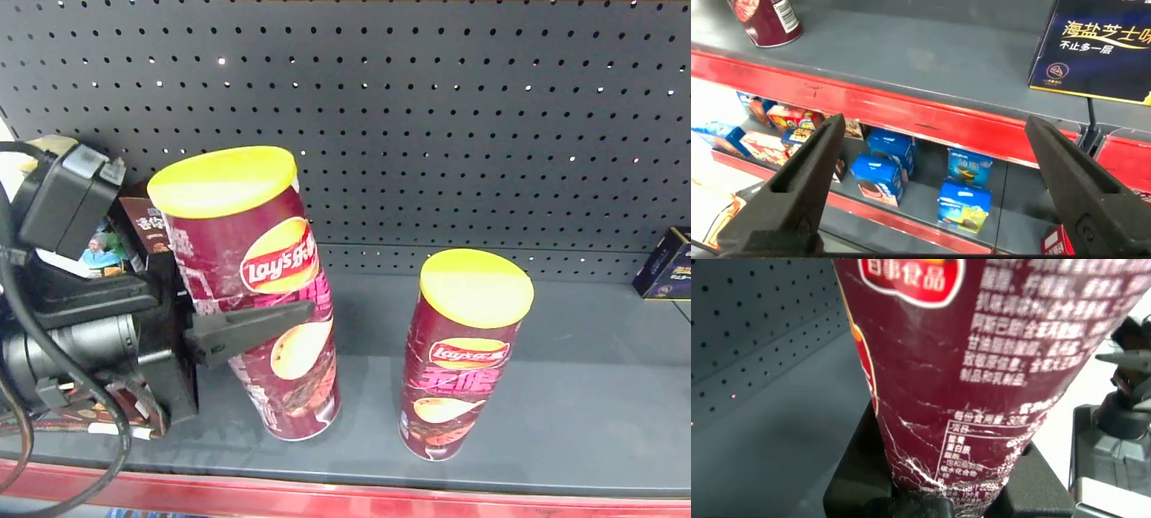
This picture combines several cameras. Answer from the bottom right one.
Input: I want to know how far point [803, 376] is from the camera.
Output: Close to 36.2 centimetres.
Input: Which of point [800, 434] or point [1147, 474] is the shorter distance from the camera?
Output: Point [800, 434] is closer to the camera.
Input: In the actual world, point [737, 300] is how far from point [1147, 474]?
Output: It's about 61.5 centimetres.
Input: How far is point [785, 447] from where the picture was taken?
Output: Roughly 28.3 centimetres.
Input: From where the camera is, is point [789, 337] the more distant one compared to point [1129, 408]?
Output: no
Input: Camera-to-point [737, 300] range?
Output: 26.4 centimetres from the camera.
